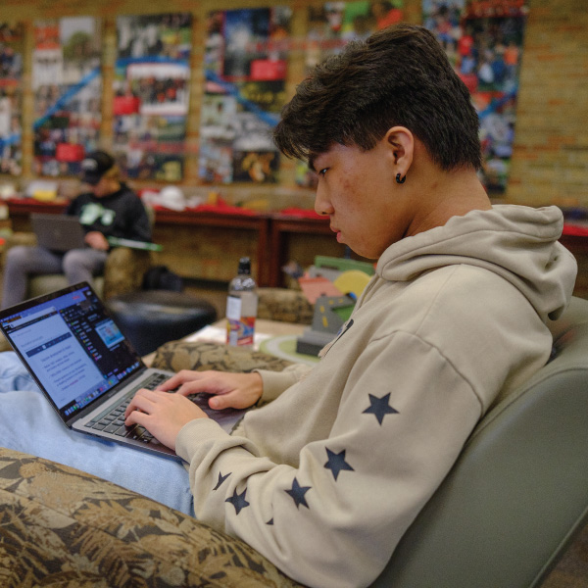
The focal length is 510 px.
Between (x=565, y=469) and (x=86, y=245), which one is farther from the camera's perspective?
(x=86, y=245)

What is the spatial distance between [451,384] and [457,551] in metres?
0.20

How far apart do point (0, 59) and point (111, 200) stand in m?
3.60

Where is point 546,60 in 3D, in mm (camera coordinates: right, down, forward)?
(2116, -1960, 4301)

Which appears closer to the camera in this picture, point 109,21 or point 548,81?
point 548,81

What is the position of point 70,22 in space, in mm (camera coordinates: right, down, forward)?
(-2451, -2976, 5613)

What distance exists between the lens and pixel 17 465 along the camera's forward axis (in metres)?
0.71

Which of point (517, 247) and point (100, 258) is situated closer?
point (517, 247)

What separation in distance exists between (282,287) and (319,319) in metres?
2.98

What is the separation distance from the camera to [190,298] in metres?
2.78

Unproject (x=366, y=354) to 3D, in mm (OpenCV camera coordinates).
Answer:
(86, 72, 616)

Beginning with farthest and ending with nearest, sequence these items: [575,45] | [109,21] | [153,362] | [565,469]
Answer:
[109,21] → [575,45] → [153,362] → [565,469]

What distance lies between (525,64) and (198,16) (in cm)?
317

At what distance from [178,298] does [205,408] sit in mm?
1741

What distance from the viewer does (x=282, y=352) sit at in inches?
65.0

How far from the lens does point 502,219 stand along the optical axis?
63cm

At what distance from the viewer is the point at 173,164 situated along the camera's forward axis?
537 cm

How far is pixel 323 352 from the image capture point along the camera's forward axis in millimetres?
873

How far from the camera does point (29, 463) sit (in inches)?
28.1

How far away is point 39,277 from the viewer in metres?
3.42

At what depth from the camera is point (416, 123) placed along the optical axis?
2.26 ft

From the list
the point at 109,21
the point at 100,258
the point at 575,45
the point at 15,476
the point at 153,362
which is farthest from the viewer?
the point at 109,21

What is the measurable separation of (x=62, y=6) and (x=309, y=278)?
5663 millimetres
